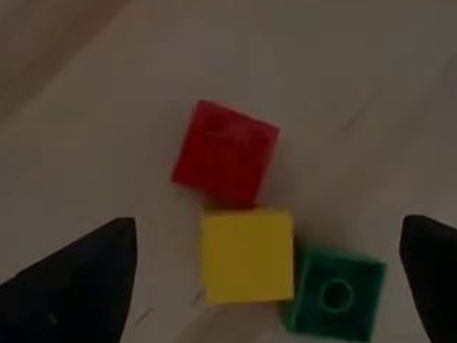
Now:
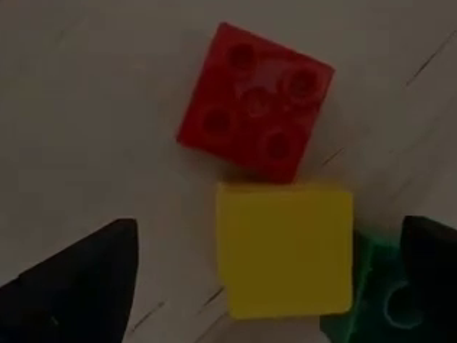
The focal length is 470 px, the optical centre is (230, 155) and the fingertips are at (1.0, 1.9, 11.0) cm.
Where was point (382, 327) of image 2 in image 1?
[319, 311]
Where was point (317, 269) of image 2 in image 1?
[268, 267]
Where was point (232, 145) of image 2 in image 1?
[209, 182]
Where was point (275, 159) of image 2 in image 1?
[239, 190]
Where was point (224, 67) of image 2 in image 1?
[203, 130]
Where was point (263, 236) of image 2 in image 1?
[230, 244]
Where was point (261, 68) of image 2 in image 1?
[229, 130]
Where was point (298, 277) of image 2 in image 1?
[255, 272]
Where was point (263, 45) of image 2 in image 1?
[230, 115]
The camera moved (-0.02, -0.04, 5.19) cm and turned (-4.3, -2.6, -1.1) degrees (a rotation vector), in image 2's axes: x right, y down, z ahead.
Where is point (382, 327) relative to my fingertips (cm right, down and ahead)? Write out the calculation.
Same point in image 1: (319, 311)
Lens distortion: small
Without the rotation = (319, 311) rotated by (4.3, 2.6, 1.1) degrees = (336, 276)
Disparity in y = 276 - 327 = -51 px
Pixels from centre = 276 - 155 = 121 px
Depth = (focal length × move down - pixels from centre × move ahead) / disparity = (470 × (-0.04) - 121 × 5.19) / (-51) = (-18.8 - 627.99) / (-51) = -646.79 / (-51) = 12.7 cm
Right of the camera = (x - centre x) × depth / focal length = (382 - 230) × 12.7 / 470 = 4.1 cm
Down from the camera = (y - centre y) × depth / focal length = (327 - 155) × 12.7 / 470 = 4.6 cm
From the fingertips = (right, down, depth) - fingertips = (4.1, 4.6, 12.7) - (1.0, 1.9, 11.0) = (3.1, 2.7, 1.7) cm
If I closed now, would that point be between the fingertips? no
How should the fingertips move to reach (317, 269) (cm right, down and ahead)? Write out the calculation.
Same point in image 1: (268, 267)
Lens distortion: small
Without the rotation = (268, 267) rotated by (4.3, 2.6, 1.1) degrees = (287, 232)
Disparity in y = 232 - 269 = -37 px
Pixels from centre = 232 - 155 = 77 px
Depth = (focal length × move down - pixels from centre × move ahead) / disparity = (470 × (-0.04) - 77 × 5.19) / (-37) = (-18.8 - 399.63) / (-37) = -418.43 / (-37) = 11.3 cm
Right of the camera = (x - centre x) × depth / focal length = (317 - 230) × 11.3 / 470 = 2.1 cm
Down from the camera = (y - centre y) × depth / focal length = (269 - 155) × 11.3 / 470 = 2.7 cm
From the fingertips = (right, down, depth) - fingertips = (2.1, 2.7, 11.3) - (1.0, 1.9, 11.0) = (1.1, 0.8, 0.3) cm
If I closed now, would that point be between the fingertips? yes
